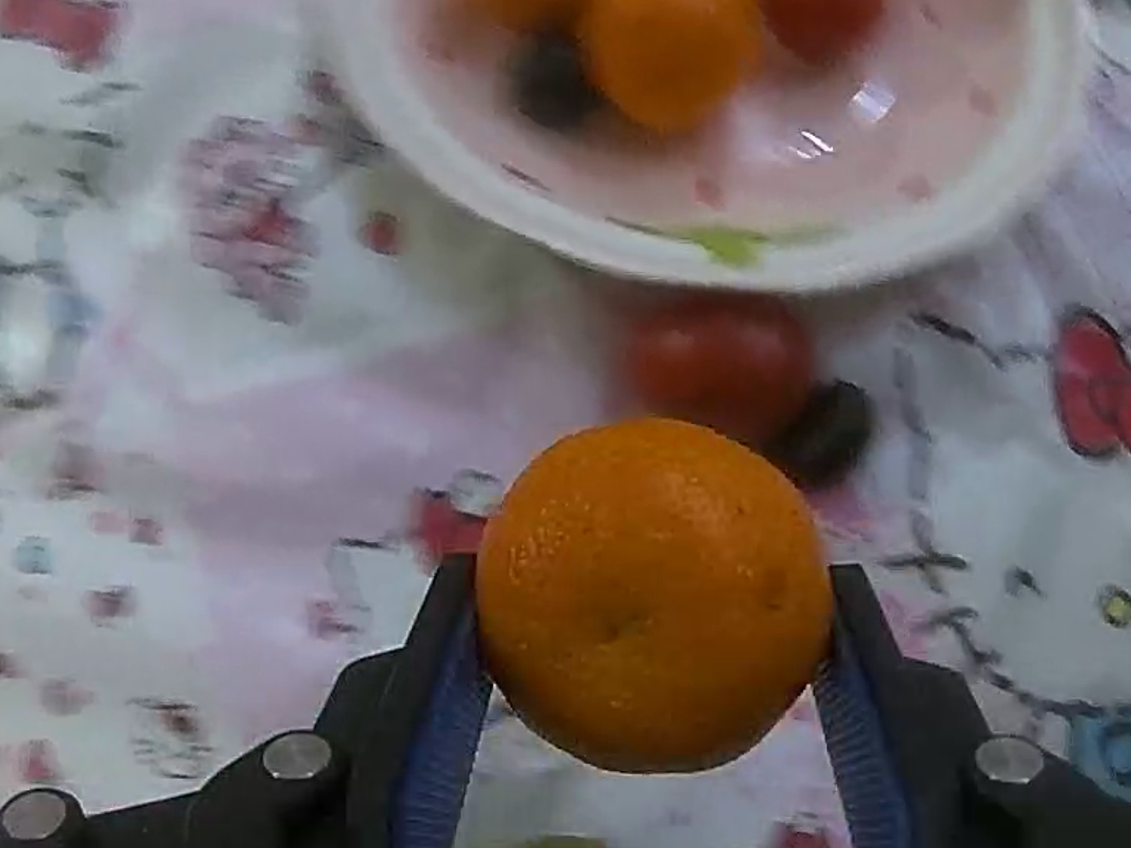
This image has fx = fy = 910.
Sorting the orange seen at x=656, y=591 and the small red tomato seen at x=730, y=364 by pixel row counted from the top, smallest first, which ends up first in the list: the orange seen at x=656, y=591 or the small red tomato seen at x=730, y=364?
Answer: the small red tomato
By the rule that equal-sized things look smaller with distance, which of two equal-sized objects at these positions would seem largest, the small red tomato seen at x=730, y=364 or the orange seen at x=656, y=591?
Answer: the orange
